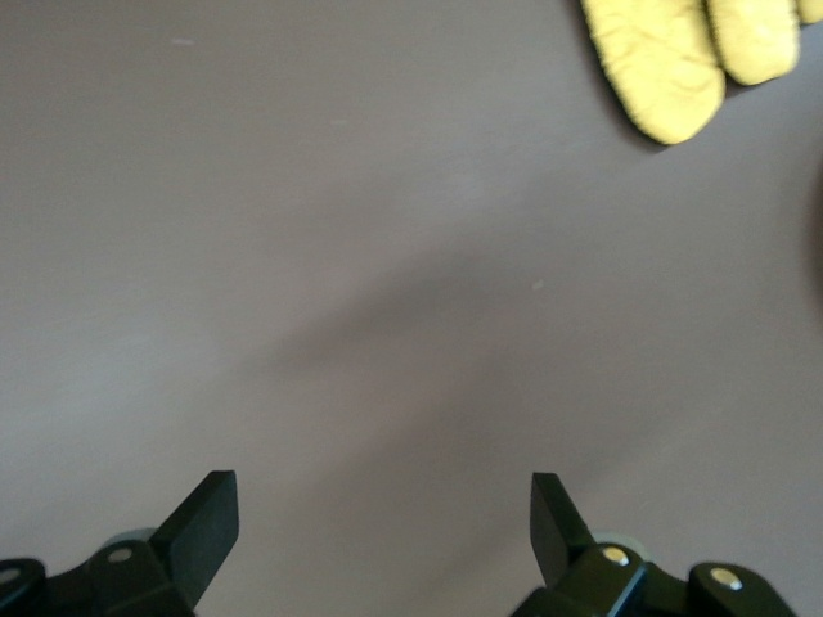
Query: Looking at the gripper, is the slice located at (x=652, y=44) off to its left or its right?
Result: right
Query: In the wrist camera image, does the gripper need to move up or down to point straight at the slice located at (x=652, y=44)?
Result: up
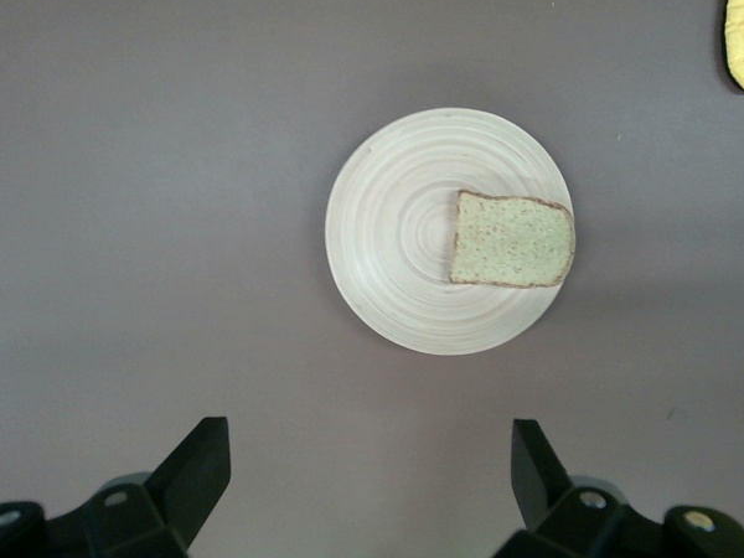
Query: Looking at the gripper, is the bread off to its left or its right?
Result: right
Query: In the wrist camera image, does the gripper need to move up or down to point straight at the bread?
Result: up
